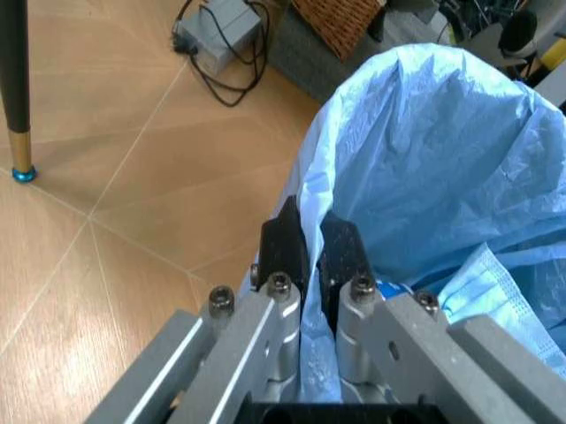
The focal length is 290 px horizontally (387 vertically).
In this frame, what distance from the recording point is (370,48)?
1.029 metres

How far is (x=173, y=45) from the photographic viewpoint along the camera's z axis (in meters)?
0.785

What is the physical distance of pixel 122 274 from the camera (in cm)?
52.0

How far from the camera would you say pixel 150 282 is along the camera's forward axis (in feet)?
1.755

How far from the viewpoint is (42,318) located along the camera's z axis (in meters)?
0.449

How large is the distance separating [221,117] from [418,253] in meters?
0.645

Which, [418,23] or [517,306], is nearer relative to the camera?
[517,306]

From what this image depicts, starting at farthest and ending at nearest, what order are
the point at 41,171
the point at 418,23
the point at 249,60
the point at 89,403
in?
the point at 418,23, the point at 249,60, the point at 41,171, the point at 89,403

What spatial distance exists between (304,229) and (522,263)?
0.556 feet

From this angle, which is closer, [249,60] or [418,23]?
[249,60]

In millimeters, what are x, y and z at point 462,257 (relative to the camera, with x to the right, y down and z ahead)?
(130, 24, 204)

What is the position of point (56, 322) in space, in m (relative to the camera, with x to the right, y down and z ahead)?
(-0.360, 0.131, 0.454)

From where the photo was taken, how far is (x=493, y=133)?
6.46 inches

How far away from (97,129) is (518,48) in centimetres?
118.1

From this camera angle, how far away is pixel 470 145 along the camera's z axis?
168 mm

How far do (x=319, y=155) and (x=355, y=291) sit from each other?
1.50 inches

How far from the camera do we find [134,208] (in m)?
0.576

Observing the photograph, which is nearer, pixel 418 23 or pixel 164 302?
pixel 164 302

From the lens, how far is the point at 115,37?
71.7cm

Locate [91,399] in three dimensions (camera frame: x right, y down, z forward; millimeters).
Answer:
(-292, 215, 437)

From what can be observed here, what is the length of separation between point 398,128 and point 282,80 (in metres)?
0.830

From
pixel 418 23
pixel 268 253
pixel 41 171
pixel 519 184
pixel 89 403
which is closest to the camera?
pixel 268 253

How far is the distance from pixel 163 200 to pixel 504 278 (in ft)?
1.904
